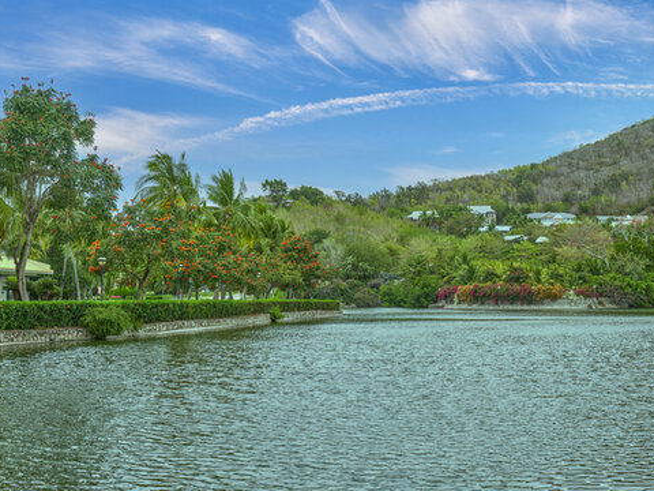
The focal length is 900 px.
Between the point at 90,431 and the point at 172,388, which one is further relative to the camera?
the point at 172,388

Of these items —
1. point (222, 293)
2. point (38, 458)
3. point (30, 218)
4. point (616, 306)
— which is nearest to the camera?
point (38, 458)

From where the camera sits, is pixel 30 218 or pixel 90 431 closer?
pixel 90 431

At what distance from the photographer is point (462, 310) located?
78.2m

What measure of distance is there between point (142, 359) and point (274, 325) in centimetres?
2280

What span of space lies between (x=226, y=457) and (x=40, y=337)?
19722 mm

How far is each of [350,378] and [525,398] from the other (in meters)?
4.28

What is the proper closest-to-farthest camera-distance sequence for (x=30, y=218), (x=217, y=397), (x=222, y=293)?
(x=217, y=397), (x=30, y=218), (x=222, y=293)

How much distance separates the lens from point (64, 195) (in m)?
33.5

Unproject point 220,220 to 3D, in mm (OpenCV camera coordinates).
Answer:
(-5962, -1443, 53400)

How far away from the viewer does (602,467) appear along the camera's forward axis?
8.50m

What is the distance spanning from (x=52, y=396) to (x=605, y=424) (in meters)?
8.35

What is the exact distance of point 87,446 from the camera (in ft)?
33.5

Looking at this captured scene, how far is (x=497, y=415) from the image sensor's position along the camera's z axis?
12.0 m

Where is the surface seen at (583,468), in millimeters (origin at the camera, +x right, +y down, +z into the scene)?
(2473, 2160, 8489)

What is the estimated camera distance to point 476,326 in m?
40.7

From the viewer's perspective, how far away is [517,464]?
877 centimetres

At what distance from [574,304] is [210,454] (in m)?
71.4

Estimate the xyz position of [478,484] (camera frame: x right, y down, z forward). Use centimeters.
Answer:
(135, 213, 794)

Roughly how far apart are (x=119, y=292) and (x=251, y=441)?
2153 inches

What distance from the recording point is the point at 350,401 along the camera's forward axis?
45.0 feet

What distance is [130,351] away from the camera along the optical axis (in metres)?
24.8
